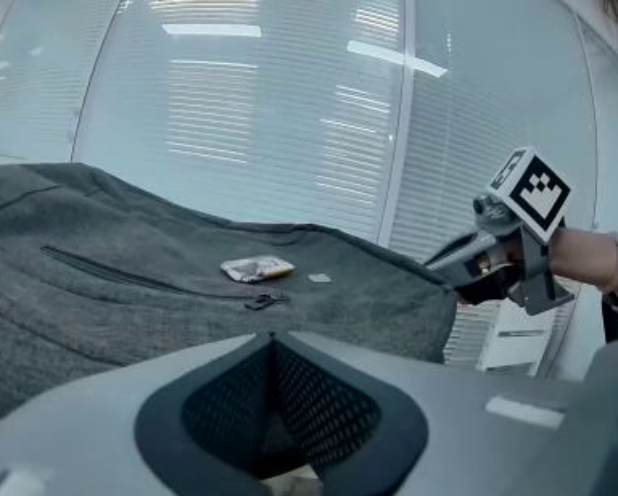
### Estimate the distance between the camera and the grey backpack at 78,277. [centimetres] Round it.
It's 9 centimeters away.

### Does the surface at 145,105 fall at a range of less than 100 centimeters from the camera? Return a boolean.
true

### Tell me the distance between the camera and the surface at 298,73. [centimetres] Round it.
That's 63 centimeters.

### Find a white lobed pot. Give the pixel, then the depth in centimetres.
The camera can't see the white lobed pot from here.

